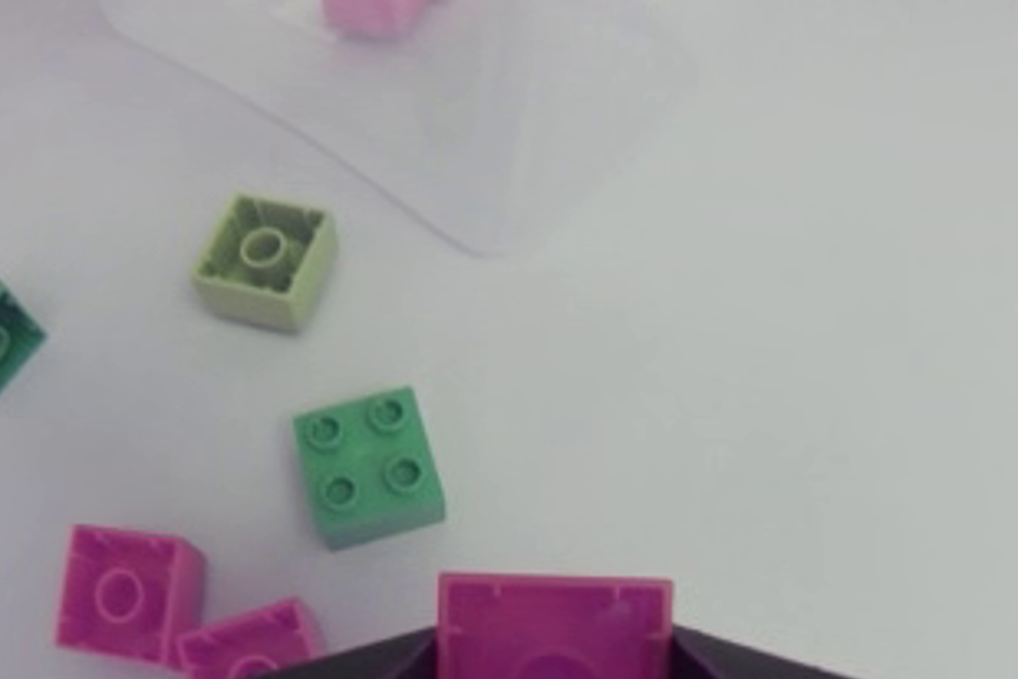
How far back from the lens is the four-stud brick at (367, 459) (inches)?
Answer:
6.9 inches
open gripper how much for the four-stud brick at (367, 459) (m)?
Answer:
0.032 meters
